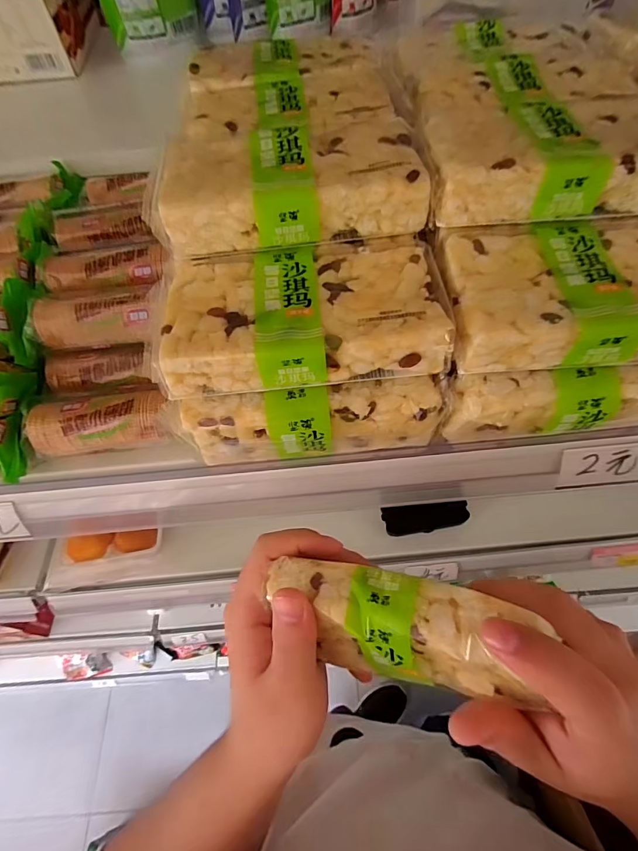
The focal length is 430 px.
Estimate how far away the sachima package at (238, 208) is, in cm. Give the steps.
Opposite edges: (151, 199), (429, 177)
Real span ≈ 17.3 cm
Span in pixels = sqrt((429 - 151)^2 + (199 - 177)^2) = 279 px
Distance from the camera = focal length * real span / span in pixels = 430 * 17.3 / 279 = 26.7 cm
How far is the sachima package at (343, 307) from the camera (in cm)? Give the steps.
Opposite edges: (152, 332), (447, 303)
Real span ≈ 16.9 cm
Span in pixels = sqrt((447 - 152)^2 + (332 - 303)^2) = 296 px
Distance from the camera = focal length * real span / span in pixels = 430 * 16.9 / 296 = 24.6 cm
